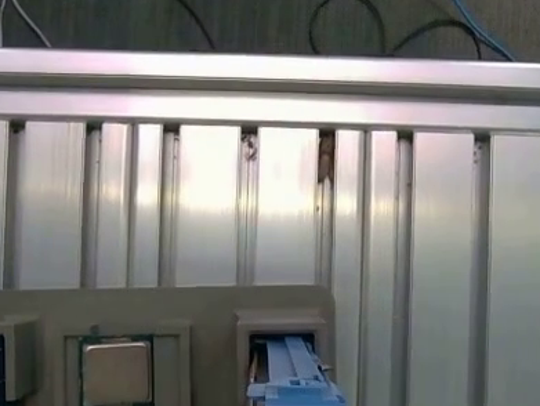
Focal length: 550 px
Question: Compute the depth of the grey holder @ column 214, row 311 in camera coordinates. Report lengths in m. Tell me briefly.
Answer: Maybe 0.265 metres.

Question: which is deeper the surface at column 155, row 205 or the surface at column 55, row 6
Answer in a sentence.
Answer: The surface at column 55, row 6 is further.

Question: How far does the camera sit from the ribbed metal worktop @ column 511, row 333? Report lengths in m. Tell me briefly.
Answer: 0.278 metres, roughly.

